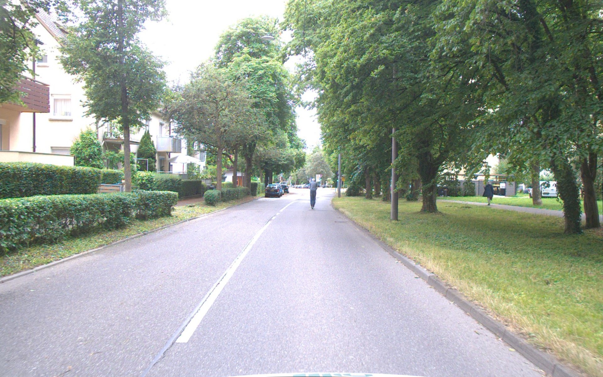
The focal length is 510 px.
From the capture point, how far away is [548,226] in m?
18.8

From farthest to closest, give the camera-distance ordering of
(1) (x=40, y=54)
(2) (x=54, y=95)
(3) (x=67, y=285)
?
(2) (x=54, y=95) > (1) (x=40, y=54) > (3) (x=67, y=285)

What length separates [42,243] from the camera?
409 inches

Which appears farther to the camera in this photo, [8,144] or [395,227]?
[8,144]

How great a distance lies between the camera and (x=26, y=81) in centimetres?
822

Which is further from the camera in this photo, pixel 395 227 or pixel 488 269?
pixel 395 227

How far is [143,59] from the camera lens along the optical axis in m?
16.0

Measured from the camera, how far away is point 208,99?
1362 inches

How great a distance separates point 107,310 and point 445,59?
30.5ft

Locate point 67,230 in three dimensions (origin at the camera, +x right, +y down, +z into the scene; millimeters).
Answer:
(-5317, 946, 11262)

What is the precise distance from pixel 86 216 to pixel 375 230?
7925mm

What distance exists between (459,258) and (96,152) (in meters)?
24.9

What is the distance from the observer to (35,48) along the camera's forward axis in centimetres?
816

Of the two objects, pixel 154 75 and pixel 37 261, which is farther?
pixel 154 75

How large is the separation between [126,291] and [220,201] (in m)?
26.9

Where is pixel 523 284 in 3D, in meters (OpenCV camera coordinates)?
(2.92, 1.27, 6.83)

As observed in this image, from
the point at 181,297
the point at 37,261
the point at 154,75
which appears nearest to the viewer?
the point at 181,297

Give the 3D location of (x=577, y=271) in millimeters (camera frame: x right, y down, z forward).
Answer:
(4505, 1365, 8428)

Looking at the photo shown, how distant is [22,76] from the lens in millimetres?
8193

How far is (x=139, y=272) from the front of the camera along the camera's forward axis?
859 centimetres

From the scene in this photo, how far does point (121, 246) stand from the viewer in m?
12.0

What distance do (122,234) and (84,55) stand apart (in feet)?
17.5

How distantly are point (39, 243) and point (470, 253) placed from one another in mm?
8729
